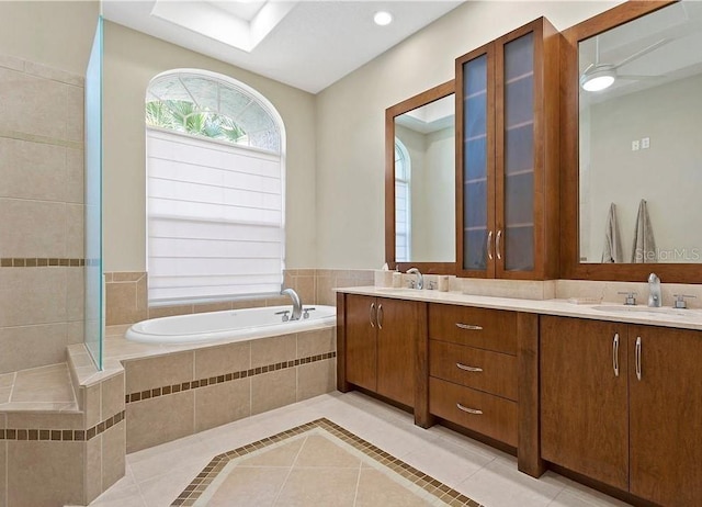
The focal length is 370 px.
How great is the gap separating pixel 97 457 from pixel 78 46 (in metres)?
2.63

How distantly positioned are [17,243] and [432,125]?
2.93m

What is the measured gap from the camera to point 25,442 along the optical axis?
1599 mm

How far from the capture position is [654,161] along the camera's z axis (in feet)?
6.13

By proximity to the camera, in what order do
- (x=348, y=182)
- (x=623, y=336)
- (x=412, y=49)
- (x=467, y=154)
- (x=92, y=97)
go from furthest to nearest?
(x=348, y=182) → (x=412, y=49) → (x=467, y=154) → (x=92, y=97) → (x=623, y=336)

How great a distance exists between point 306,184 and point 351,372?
2.18 m

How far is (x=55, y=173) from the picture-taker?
2.43 m

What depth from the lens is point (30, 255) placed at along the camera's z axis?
7.68ft

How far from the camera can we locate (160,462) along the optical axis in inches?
73.3

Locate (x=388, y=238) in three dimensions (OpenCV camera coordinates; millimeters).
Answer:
(327, -128, 3236)

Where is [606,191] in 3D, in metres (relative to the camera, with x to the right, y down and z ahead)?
(1.38, -0.33, 2.02)

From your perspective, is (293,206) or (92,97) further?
(293,206)

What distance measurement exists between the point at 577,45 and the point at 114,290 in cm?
356

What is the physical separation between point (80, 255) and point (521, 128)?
2926mm

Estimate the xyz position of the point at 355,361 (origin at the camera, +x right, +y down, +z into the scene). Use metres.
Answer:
(0.04, 0.79, 2.73)

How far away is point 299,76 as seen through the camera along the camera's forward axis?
3.78 metres

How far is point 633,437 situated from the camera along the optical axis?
1437 mm

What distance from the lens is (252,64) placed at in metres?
3.56

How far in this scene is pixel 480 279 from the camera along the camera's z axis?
2.37 metres

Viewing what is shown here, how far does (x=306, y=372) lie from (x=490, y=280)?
1.43 meters

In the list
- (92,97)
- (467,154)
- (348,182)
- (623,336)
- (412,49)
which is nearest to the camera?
(623,336)

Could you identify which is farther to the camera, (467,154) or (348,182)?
(348,182)

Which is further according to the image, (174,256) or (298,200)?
(298,200)
